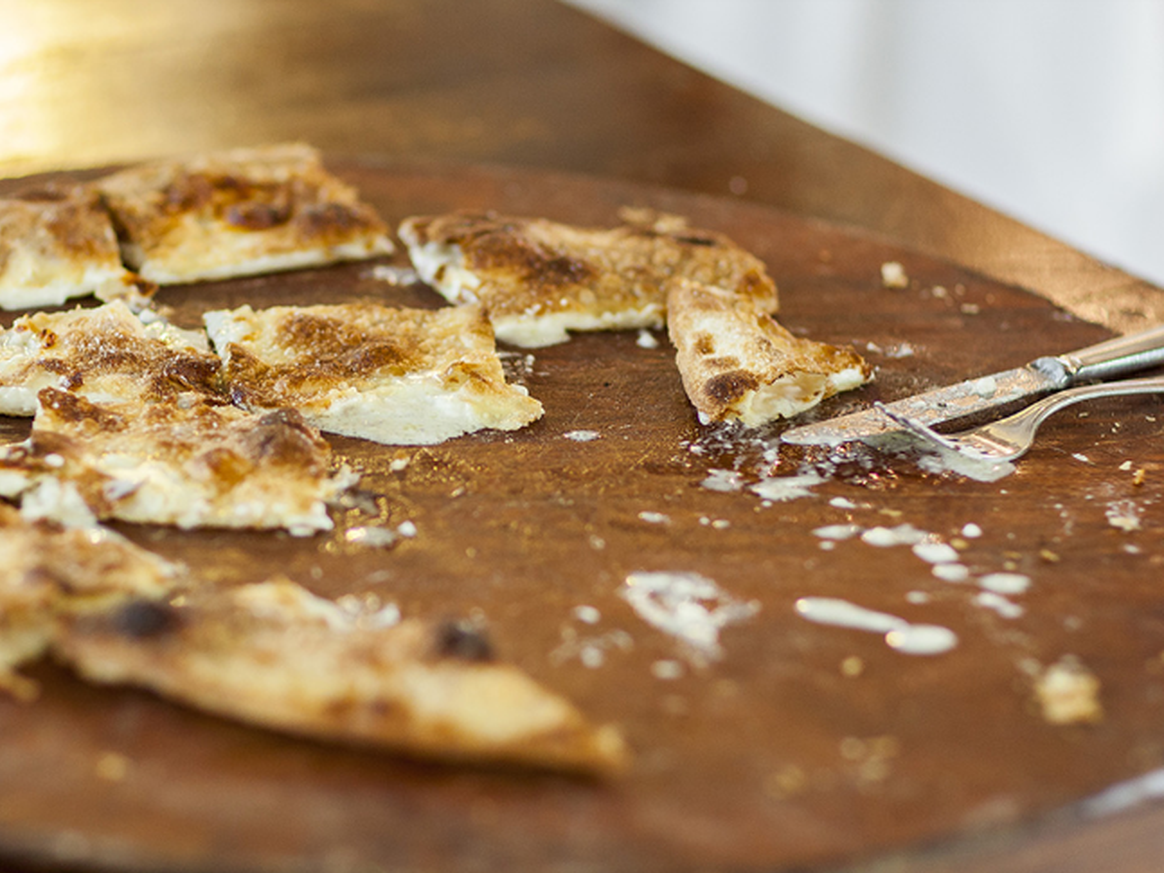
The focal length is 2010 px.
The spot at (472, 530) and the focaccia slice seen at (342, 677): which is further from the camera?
The spot at (472, 530)
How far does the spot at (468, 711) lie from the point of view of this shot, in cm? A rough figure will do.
50 cm
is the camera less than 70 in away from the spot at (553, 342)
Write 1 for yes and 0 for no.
1
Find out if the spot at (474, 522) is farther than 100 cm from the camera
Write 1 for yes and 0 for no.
0
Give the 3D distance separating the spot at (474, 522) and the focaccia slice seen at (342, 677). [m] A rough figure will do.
0.10 m
